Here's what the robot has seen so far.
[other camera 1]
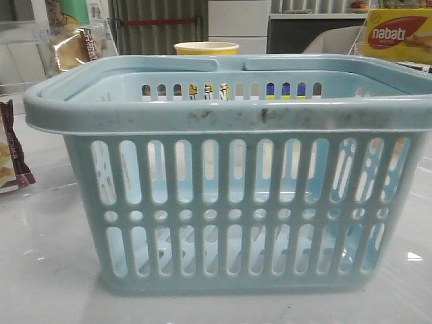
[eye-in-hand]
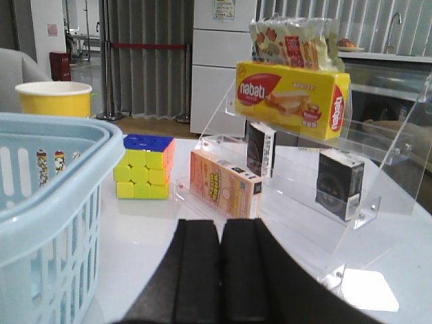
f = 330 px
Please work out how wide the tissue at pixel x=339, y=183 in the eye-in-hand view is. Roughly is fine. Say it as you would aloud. Five centimetres.
